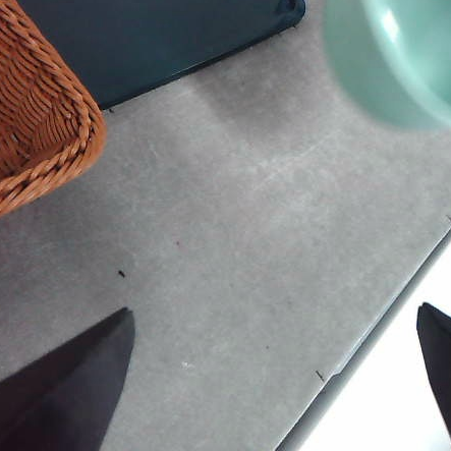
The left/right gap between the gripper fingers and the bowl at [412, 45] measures 9 cm to the right.
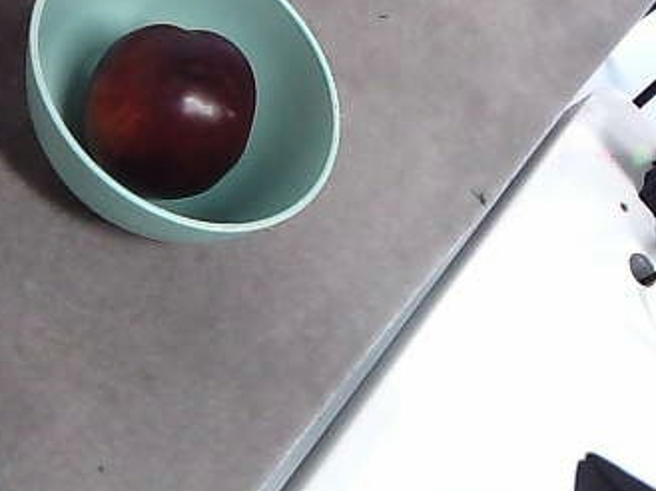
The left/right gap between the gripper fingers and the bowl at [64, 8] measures 8 cm to the left.
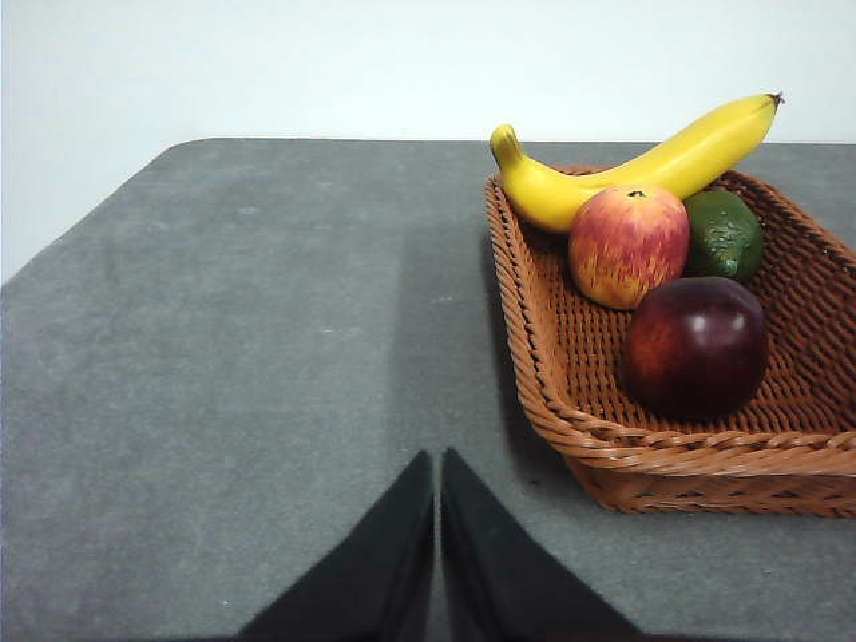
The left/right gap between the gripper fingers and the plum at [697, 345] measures 11 cm to the right.
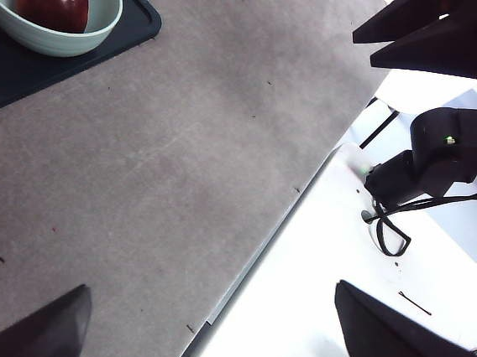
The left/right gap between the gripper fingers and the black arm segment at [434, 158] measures 24 cm to the right.
